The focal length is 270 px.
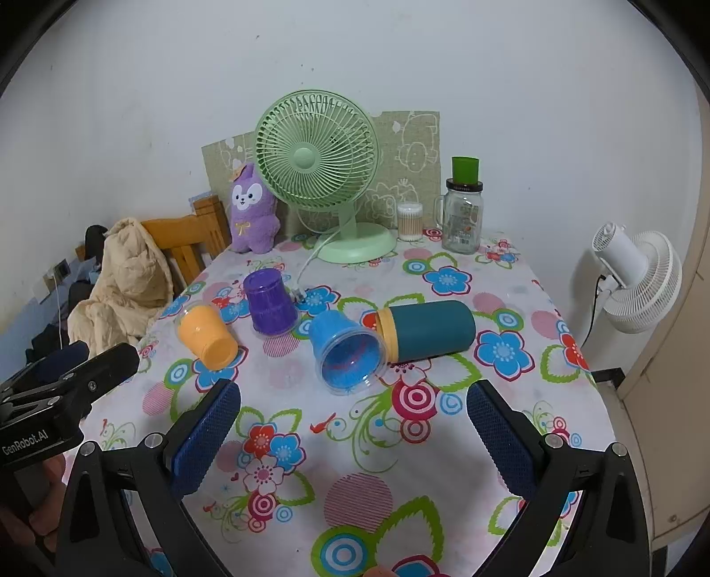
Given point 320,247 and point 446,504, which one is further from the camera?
point 320,247

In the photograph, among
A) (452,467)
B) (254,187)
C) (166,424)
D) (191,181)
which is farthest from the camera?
(191,181)

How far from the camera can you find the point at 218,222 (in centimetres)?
64.8

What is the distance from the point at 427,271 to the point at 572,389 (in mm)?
310

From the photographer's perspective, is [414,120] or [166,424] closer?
[166,424]

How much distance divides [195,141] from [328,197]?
484 millimetres

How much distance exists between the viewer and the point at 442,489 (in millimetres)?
185

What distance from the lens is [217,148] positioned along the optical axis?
564mm

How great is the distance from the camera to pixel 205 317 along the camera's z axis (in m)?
0.322

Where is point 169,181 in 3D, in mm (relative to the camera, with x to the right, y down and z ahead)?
(-550, -367, 622)

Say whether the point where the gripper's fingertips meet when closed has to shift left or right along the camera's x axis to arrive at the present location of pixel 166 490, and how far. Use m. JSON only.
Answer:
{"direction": "left", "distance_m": 0.049}

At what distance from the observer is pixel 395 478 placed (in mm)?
202

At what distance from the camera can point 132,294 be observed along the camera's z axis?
60.5 centimetres

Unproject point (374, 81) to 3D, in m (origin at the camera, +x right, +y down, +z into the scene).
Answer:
(0.046, -0.475, 0.441)

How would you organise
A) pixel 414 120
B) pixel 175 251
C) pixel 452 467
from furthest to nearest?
pixel 175 251, pixel 414 120, pixel 452 467

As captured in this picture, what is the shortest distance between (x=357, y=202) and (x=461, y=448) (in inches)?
22.09

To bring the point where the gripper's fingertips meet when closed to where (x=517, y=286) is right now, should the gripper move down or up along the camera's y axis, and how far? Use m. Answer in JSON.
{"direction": "up", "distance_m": 0.065}

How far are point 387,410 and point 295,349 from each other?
0.485 feet

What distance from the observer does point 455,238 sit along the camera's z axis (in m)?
0.490

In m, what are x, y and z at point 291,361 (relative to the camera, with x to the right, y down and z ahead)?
(-0.077, 0.073, 0.331)

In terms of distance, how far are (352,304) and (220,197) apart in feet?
1.711

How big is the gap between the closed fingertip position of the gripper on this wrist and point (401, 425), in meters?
0.150

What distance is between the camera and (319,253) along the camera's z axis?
0.554m

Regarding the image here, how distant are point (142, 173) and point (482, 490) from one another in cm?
106.2

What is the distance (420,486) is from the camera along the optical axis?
0.629ft

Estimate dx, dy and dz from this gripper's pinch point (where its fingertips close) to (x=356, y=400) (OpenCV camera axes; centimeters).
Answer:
(0.2, 6.6, 14.7)

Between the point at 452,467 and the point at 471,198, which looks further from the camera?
the point at 471,198
